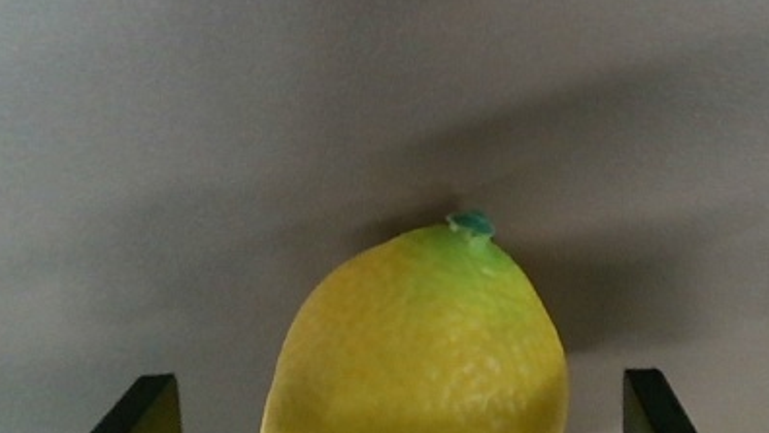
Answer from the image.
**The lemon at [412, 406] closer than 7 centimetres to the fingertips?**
yes

